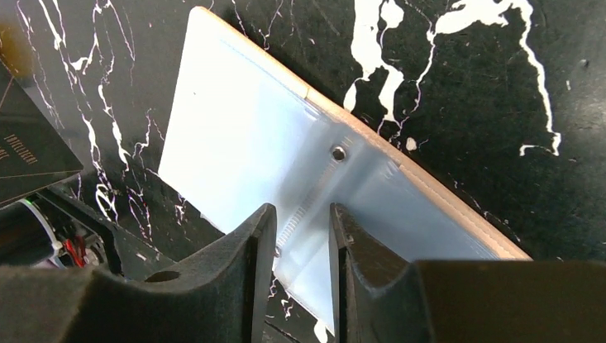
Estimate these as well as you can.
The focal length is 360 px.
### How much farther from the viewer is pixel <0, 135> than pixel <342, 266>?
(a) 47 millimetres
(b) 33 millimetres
b

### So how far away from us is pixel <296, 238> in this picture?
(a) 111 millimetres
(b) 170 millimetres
b

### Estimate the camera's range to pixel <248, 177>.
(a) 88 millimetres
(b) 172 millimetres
b

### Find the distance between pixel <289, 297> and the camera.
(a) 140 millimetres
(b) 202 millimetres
b

